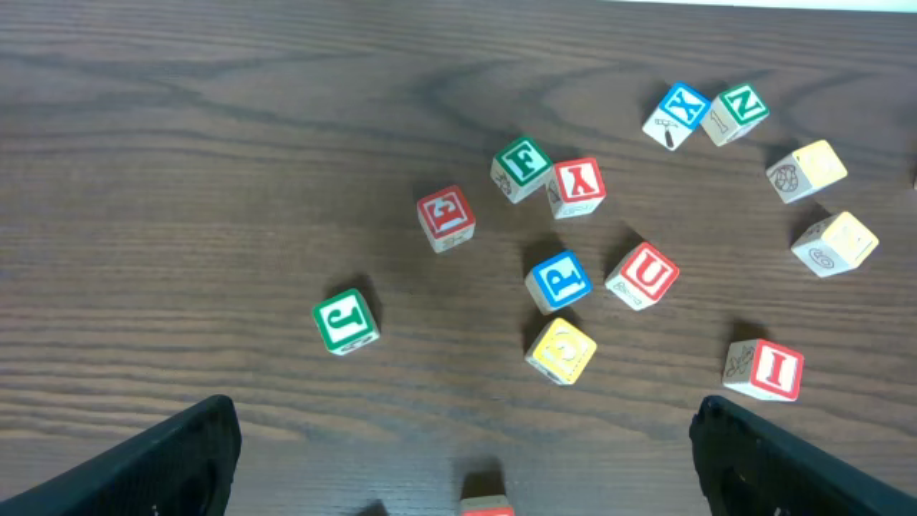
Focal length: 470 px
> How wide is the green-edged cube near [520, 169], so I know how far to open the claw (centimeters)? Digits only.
3.7
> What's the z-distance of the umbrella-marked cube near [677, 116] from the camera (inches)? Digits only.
13.0
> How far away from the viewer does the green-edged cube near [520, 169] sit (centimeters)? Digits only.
31.4
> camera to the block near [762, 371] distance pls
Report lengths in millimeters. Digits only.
284
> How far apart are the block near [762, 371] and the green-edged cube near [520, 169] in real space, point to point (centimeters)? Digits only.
19.7
